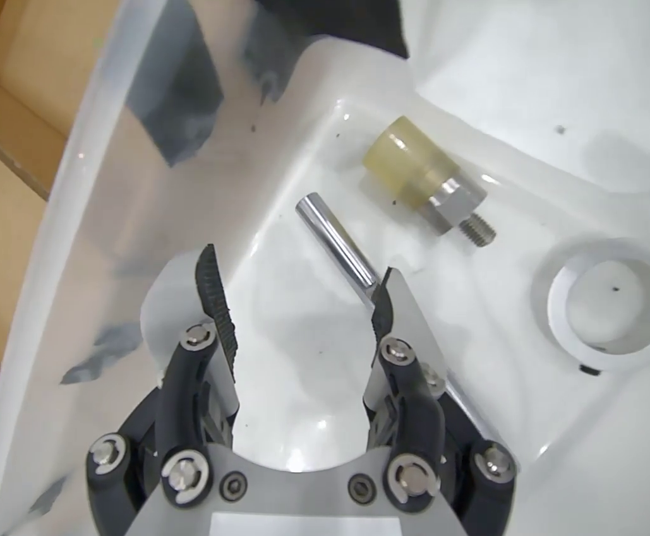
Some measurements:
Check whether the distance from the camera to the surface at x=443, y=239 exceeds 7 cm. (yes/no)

yes

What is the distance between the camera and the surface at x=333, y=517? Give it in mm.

51 mm

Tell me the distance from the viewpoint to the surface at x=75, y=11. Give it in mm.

190 mm

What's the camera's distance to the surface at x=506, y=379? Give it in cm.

13.7 cm

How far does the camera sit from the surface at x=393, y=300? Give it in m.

0.112 m

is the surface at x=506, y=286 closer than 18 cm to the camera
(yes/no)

yes

